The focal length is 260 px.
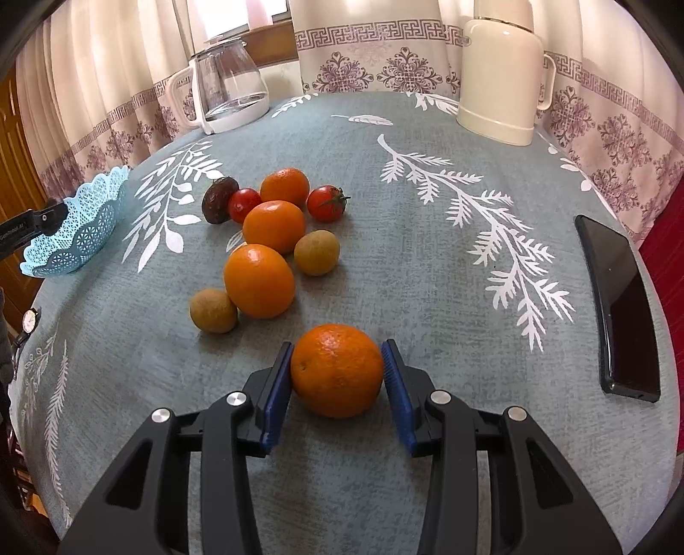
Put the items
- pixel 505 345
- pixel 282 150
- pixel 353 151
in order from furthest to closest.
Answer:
pixel 282 150, pixel 353 151, pixel 505 345

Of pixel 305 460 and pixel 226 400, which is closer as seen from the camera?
pixel 226 400

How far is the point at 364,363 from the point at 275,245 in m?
0.098

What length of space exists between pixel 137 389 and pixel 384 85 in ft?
2.186

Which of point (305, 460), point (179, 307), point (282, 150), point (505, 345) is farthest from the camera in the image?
point (282, 150)

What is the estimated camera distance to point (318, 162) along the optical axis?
9.94 inches

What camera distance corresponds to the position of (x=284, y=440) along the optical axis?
0.098 metres

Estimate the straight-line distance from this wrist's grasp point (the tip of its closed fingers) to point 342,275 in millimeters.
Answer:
48

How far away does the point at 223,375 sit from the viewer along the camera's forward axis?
0.397ft

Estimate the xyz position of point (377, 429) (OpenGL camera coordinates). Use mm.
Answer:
(16, -64, -99)

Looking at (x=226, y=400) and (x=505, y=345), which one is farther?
(x=505, y=345)

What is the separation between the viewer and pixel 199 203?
238 millimetres

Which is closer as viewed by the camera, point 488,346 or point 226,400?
point 226,400

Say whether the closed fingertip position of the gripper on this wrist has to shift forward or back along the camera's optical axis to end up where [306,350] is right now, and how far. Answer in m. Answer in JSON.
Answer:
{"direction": "back", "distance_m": 0.031}

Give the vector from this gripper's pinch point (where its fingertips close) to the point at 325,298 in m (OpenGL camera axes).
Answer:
(-0.009, 0.027, -0.019)

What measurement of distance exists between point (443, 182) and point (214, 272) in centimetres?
20.0

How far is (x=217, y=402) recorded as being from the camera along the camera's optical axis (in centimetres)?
7.0

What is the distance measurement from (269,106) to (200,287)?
1.647 ft

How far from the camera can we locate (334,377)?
89 millimetres

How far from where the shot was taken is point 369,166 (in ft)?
0.773

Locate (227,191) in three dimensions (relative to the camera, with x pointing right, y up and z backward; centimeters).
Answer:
(-9.1, 7.2, -19.1)

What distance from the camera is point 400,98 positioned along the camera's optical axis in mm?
395

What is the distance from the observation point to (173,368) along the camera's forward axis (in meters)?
0.124

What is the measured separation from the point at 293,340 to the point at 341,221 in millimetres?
96

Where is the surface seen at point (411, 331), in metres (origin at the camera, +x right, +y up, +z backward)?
(0.036, -0.025, -0.128)

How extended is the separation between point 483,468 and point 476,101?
39.9 cm

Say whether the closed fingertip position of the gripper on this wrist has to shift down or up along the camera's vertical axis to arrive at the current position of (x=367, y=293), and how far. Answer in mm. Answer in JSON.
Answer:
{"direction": "up", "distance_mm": 30}
